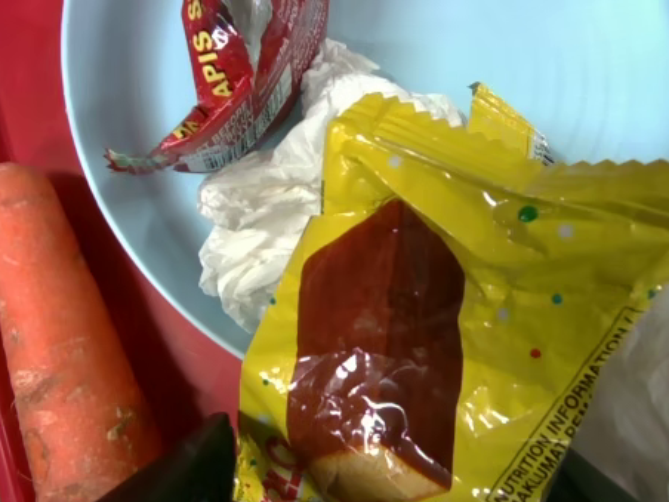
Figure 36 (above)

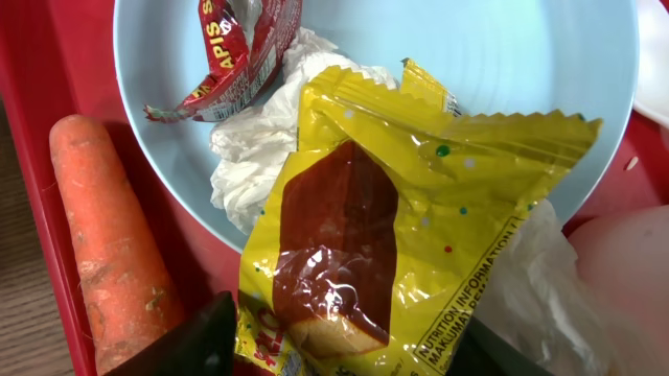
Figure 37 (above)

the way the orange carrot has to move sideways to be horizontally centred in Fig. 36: right.
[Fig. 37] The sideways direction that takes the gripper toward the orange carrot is left.
